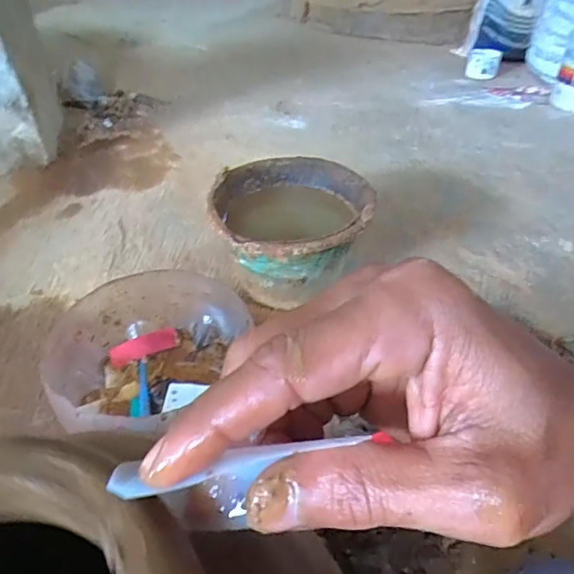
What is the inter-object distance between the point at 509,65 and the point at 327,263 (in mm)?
1289

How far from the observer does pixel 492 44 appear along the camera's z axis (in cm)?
160.6

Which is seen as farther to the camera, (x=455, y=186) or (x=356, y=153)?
(x=356, y=153)

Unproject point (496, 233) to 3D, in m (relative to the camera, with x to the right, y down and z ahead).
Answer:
(0.399, -0.103, 0.923)

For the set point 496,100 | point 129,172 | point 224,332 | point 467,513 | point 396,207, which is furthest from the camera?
point 496,100

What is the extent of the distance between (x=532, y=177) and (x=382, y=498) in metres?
1.108

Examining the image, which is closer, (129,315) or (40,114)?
(129,315)

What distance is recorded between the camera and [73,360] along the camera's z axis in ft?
2.084

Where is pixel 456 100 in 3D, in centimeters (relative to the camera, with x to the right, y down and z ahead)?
(51.5, -56.4, 146.8)

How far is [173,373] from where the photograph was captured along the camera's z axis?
0.658 meters

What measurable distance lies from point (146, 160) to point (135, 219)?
304mm

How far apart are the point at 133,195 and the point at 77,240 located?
0.164 meters

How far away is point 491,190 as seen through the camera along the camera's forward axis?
1.045 metres

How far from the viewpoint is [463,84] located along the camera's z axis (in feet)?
5.129

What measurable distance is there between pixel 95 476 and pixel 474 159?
1197mm

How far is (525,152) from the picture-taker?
1.149m

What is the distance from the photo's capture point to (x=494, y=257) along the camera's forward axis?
2.874 feet

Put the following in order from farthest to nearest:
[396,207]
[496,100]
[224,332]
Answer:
[496,100]
[396,207]
[224,332]

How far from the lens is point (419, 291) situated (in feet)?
0.442

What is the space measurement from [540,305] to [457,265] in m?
0.149

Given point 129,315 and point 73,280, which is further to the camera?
point 73,280

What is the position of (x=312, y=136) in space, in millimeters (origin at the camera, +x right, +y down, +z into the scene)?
(67, -399, 1284)

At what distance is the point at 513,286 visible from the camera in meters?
0.825
